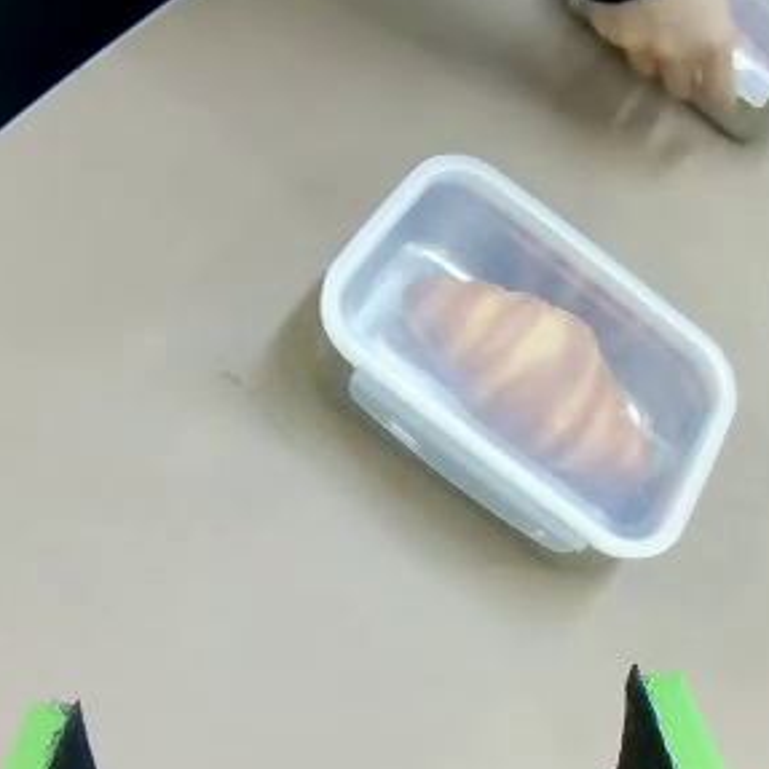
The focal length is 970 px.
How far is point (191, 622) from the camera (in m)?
0.393
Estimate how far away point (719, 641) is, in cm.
46.3
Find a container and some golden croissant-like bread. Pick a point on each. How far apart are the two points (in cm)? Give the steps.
Container: pixel (459, 223), depth ≈ 45.8 cm
Golden croissant-like bread: pixel (518, 357), depth ≈ 43.9 cm
Difference in the image plane ≈ 7.0 cm
Depth difference = 45.8 - 43.9 = 1.9 cm
Total distance = sqrt(difference in the image plane^2 + depth difference^2) = sqrt(7.0^2 + 1.9^2) = 7.3 cm
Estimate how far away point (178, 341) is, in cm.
43.7
